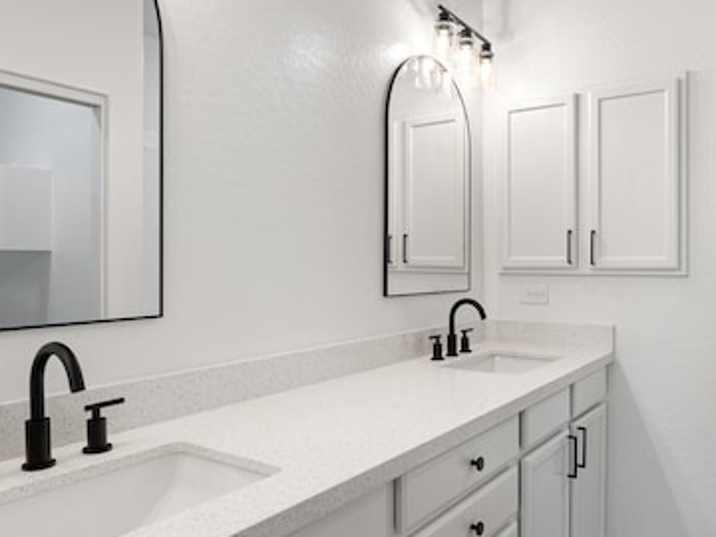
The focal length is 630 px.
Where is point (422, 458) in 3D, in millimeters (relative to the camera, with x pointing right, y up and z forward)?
(133, -382, 1284)

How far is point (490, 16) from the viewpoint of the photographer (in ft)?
9.21

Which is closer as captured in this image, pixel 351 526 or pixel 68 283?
pixel 351 526

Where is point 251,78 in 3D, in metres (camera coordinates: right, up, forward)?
(-0.28, 0.51, 1.69)

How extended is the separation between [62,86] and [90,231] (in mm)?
294

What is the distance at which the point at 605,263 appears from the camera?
96.8 inches

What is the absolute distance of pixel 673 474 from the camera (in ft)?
7.70

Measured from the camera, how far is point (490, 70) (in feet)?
8.60

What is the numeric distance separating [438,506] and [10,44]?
124 cm

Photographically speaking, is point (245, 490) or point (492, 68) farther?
point (492, 68)

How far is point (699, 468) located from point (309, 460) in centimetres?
180

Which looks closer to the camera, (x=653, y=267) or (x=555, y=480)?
(x=555, y=480)

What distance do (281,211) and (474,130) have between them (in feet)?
4.16

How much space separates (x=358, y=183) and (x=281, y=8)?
59cm

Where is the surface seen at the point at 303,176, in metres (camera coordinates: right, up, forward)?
(-0.16, 0.27, 1.86)

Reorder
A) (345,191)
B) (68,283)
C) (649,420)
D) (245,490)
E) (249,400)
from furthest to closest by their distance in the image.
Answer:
(649,420), (345,191), (249,400), (68,283), (245,490)

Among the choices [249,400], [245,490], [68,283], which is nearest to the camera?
[245,490]

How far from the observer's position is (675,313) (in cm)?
234

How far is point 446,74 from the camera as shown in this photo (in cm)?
249

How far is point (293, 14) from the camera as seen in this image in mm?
1822

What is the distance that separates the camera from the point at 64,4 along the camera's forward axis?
4.27ft

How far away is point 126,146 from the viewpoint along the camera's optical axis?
4.60ft

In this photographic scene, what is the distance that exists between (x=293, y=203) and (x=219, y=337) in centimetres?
44
